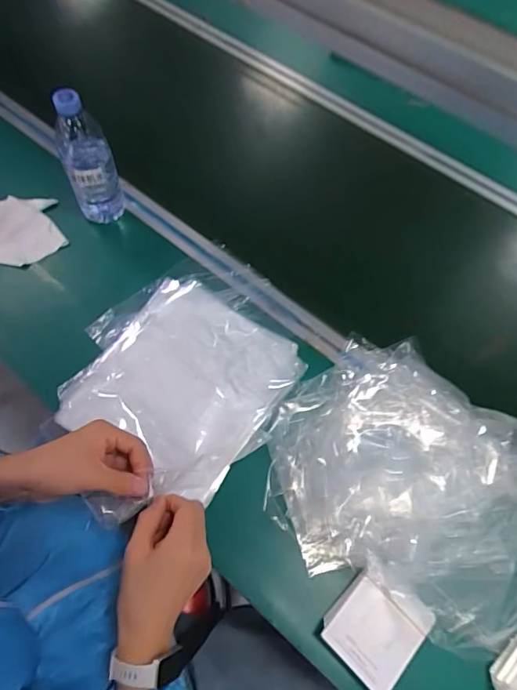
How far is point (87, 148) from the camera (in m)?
0.605
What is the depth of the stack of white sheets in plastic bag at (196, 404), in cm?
59.8
